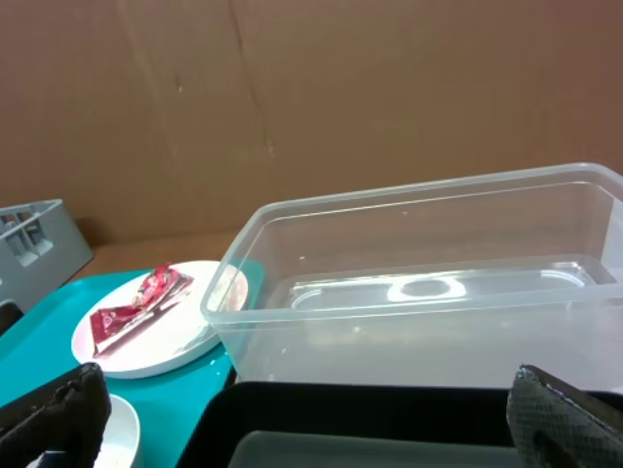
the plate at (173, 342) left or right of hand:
Left.
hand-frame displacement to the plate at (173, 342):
Left 13.5 cm, down 20.3 cm, forward 26.3 cm.
